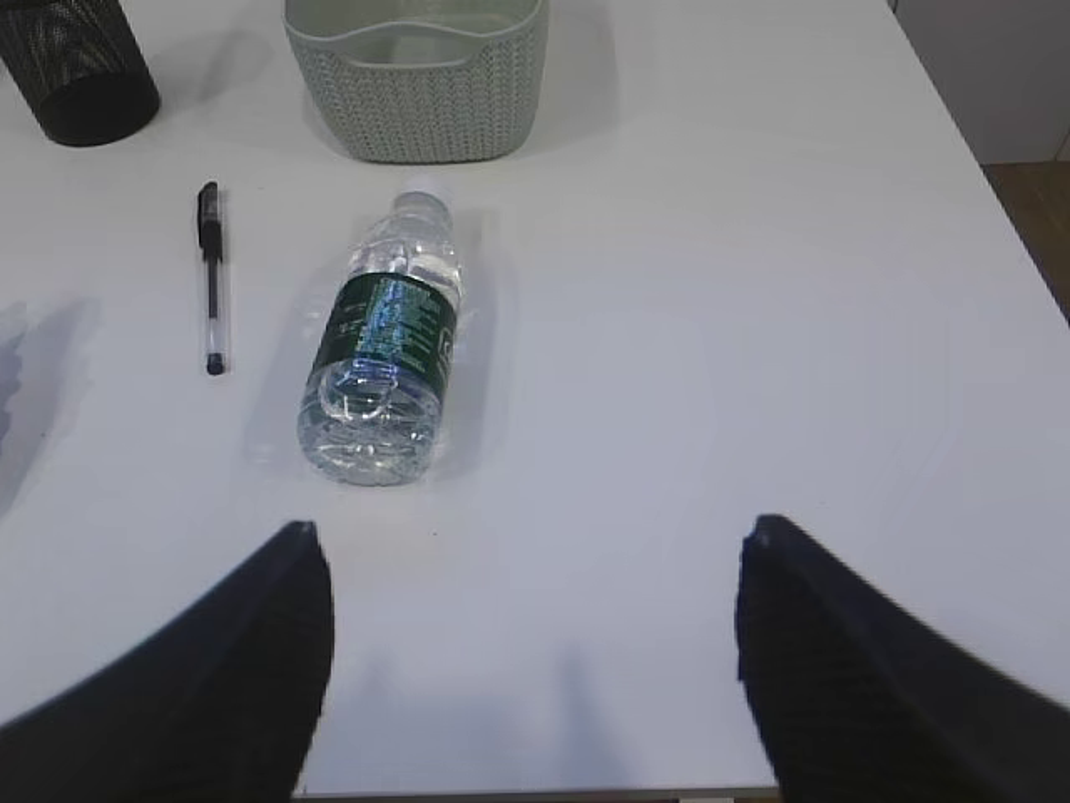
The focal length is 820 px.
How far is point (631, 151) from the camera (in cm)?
52.6
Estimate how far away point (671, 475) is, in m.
0.379
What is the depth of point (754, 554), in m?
0.110
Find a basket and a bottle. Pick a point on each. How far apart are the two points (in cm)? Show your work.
Basket: pixel (418, 82), depth ~ 46.5 cm
Bottle: pixel (370, 417), depth ~ 34.1 cm
Gap in the image plane ~ 18.2 cm
Depth gap = 46.5 - 34.1 = 12.4 cm
Distance = sqrt(gap in the image plane**2 + depth gap**2) = sqrt(18.2**2 + 12.4**2) = 22.0 cm
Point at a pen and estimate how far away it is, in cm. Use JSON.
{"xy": [209, 221], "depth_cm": 48.7}
